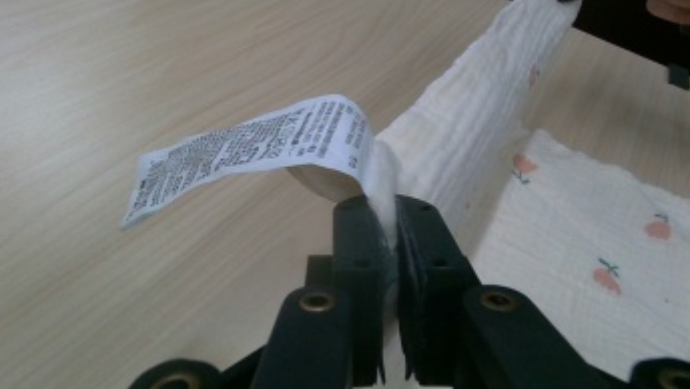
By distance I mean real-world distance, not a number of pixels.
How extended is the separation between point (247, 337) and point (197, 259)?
50 mm

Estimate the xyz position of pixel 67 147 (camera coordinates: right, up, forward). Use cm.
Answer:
(-16.4, 2.8, 25.4)

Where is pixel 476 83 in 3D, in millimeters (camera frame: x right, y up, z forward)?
(58, 49, 195)

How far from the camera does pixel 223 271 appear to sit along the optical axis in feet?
0.71

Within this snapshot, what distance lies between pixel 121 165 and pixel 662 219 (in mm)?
355

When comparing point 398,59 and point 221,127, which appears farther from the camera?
point 398,59

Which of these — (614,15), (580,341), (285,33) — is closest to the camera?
(580,341)

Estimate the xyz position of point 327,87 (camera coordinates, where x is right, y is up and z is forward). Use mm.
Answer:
(-13, 83, 338)

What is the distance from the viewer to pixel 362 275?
0.07 m

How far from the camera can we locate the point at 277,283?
218mm

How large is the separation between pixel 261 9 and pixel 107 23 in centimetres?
13.0

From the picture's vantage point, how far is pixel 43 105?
0.27 m

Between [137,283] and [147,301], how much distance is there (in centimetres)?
1.2

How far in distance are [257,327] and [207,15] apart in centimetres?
29.3

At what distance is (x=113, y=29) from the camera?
13.42 inches

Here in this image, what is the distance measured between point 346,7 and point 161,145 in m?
0.25

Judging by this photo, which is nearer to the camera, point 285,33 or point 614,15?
point 285,33

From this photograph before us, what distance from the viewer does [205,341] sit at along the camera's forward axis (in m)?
0.19

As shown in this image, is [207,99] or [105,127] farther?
[207,99]

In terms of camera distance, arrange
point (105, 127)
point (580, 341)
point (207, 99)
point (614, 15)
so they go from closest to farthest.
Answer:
point (580, 341), point (105, 127), point (207, 99), point (614, 15)

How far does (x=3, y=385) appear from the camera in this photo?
167 mm

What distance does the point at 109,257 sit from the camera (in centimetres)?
21.2

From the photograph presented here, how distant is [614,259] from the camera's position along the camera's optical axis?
0.877 ft
